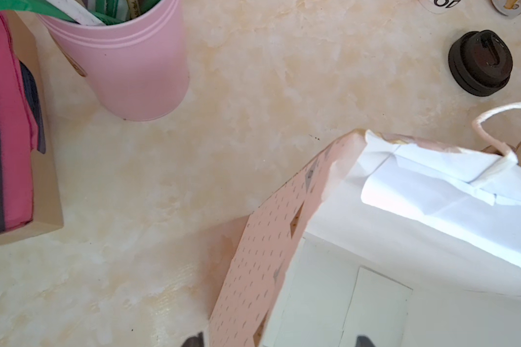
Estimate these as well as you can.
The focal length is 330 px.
**Is the loose black lid seen at (x=478, y=63) more than 0.05m in width?**
yes

**Report the depth value at the loose black lid seen at (x=478, y=63).**
Somewhere near 0.446m.

